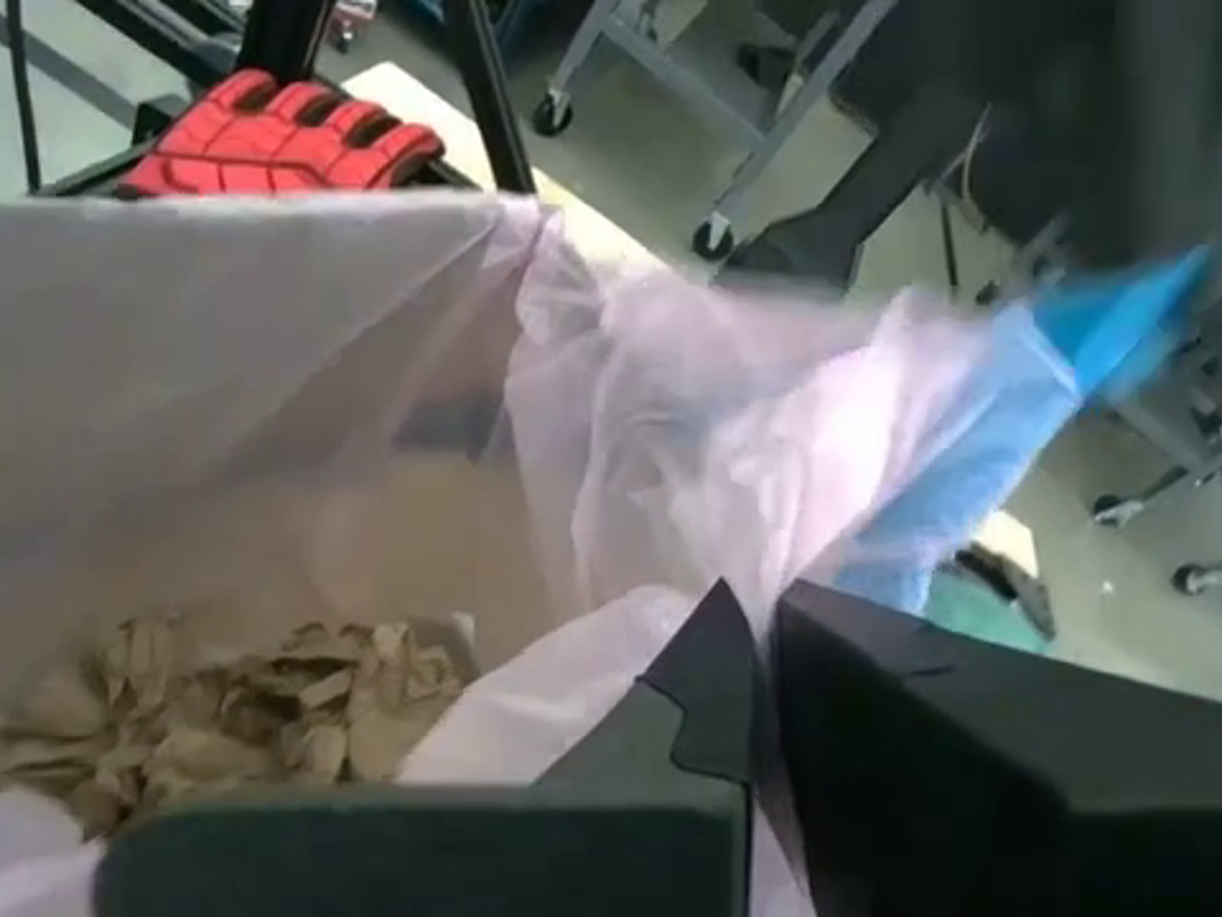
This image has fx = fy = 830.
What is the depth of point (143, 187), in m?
0.409
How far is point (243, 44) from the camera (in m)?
0.524
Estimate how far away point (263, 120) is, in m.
0.472
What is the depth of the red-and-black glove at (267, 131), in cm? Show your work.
Real span ≈ 14.5 cm
Edges: (164, 135), (424, 127)
Span in pixels = √((424 - 164)² + (135 - 127)²) = 260 px
Depth = focal length × real span / span in pixels = 830 × 14.5 / 260 = 46.3 cm
